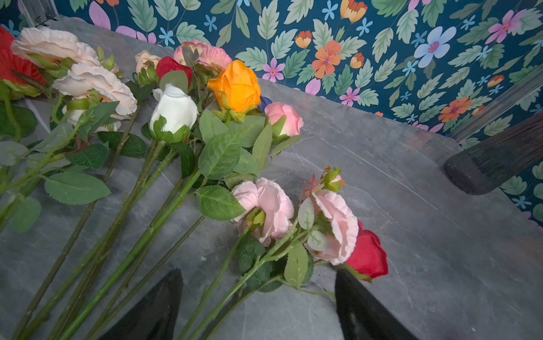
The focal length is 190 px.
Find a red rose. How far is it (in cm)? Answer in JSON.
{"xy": [366, 260], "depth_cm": 20.9}
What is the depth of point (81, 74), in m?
0.202
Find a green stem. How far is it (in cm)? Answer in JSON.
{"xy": [97, 328], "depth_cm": 14.3}
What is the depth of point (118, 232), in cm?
18.6
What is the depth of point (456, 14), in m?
0.432
